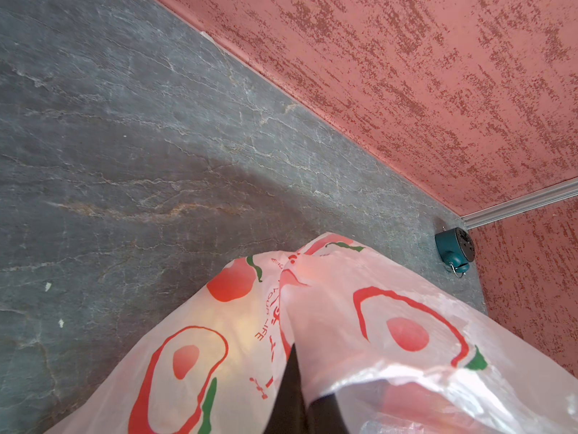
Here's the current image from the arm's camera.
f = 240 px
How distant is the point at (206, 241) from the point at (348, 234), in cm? 24.3 cm
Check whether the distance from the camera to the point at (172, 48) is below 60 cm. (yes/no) yes
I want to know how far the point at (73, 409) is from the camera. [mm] 193 mm
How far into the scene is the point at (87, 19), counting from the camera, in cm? 29.7 cm
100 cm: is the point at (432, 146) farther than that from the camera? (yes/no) no
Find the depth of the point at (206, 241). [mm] 287 mm
